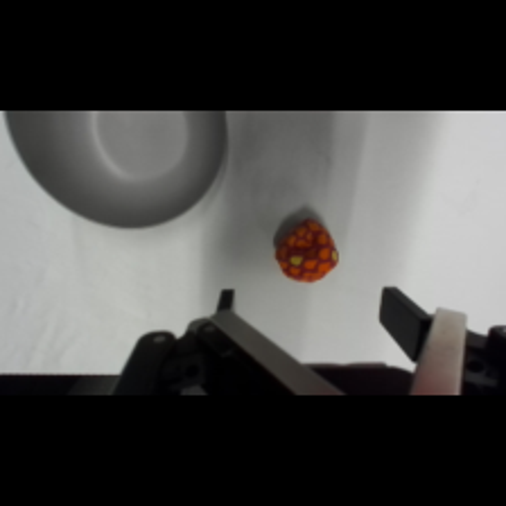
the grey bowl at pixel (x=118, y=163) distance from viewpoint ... 11.2 inches
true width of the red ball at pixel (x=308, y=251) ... 2.3 inches
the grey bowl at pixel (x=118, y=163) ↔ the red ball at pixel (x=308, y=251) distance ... 8.5 inches
